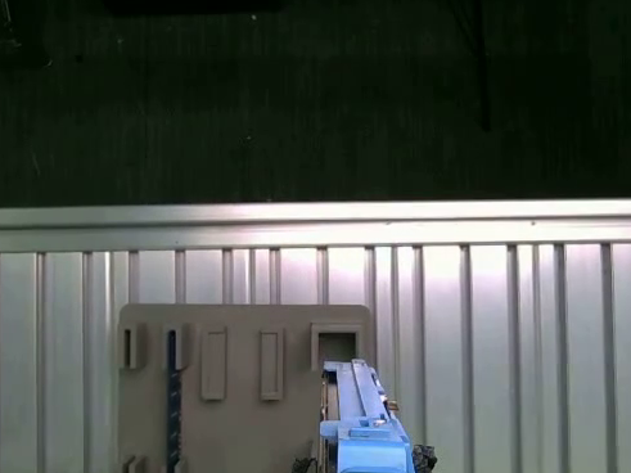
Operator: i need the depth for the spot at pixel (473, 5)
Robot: I'd say 126.3 centimeters.
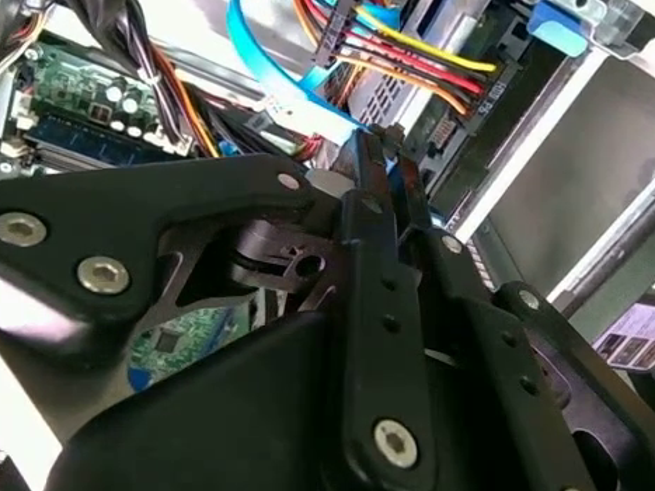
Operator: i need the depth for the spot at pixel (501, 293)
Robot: I'd say 11.9 centimeters.
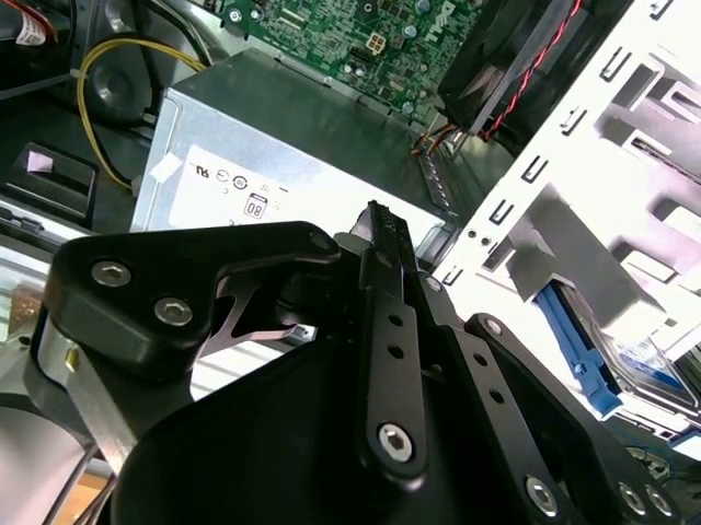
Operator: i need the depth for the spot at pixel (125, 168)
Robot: I'd say 29.4 centimeters.
